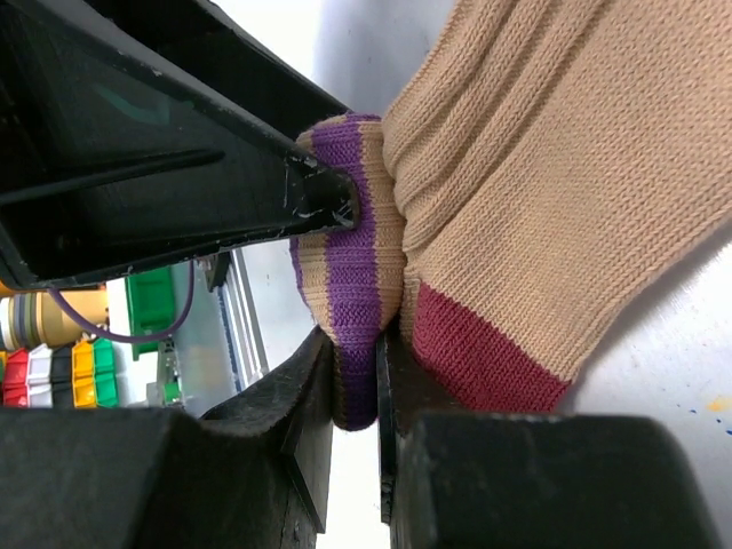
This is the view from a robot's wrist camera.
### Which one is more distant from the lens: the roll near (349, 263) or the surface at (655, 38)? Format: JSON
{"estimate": "roll near (349, 263)"}

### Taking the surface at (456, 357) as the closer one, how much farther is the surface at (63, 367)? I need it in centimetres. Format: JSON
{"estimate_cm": 231.2}

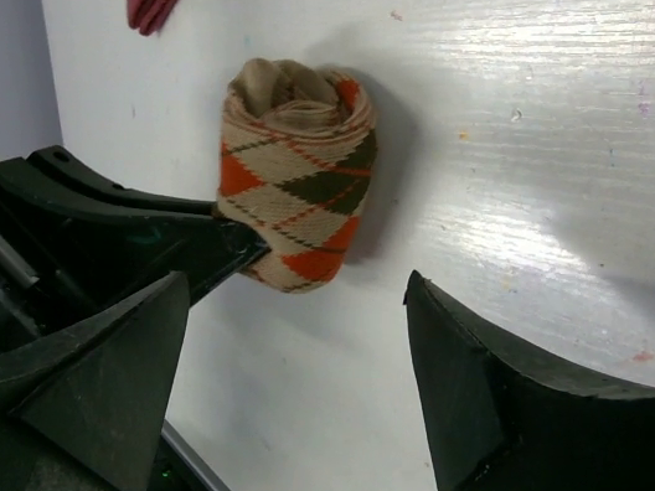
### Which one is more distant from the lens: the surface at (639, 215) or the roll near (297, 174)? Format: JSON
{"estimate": "roll near (297, 174)"}

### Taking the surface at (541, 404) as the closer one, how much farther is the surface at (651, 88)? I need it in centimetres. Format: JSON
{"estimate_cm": 7.3}

